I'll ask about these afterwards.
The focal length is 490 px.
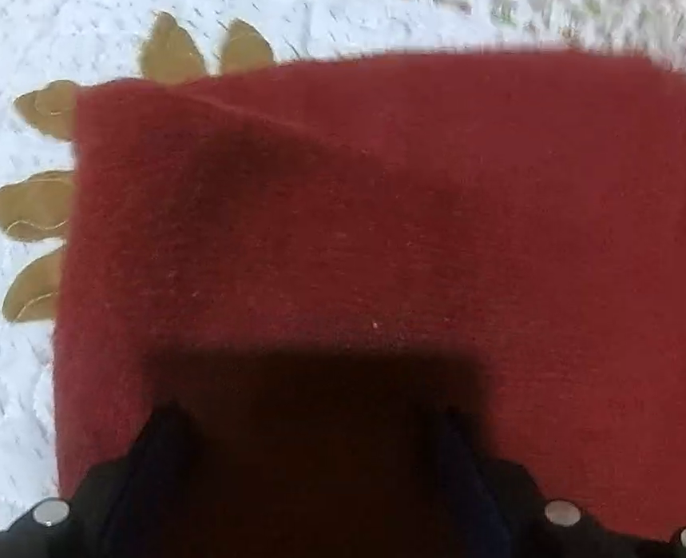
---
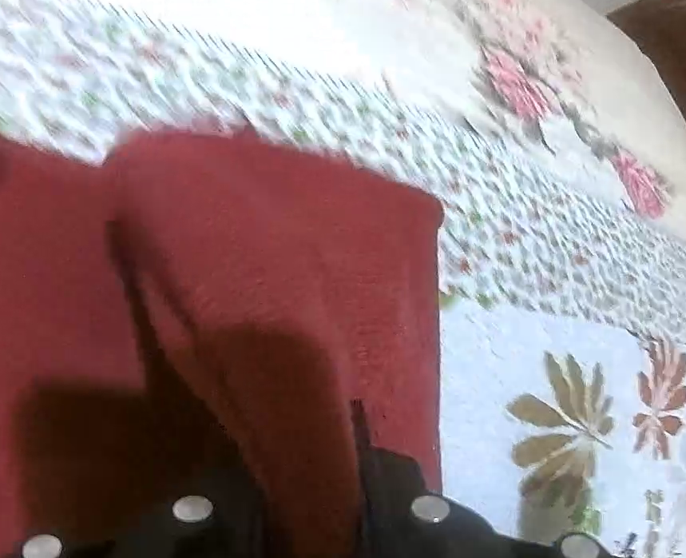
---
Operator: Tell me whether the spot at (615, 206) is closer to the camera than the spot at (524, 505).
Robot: no
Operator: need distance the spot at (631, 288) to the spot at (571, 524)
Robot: roughly 25.8 cm
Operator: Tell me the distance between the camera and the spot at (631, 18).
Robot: roughly 114.2 cm
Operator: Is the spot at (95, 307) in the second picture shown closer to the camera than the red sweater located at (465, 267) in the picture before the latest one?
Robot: no
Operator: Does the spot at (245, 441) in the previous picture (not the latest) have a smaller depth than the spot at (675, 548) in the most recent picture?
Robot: yes
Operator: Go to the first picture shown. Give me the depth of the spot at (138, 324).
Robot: roughly 11.2 cm
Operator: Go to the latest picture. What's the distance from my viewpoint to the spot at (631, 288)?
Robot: roughly 47.1 cm
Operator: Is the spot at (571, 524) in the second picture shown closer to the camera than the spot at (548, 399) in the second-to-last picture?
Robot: no
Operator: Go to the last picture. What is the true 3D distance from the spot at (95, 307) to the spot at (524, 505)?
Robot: roughly 33.7 cm
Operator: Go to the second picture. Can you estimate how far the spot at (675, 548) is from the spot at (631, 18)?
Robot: roughly 139.0 cm
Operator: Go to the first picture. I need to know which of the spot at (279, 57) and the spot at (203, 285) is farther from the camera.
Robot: the spot at (279, 57)
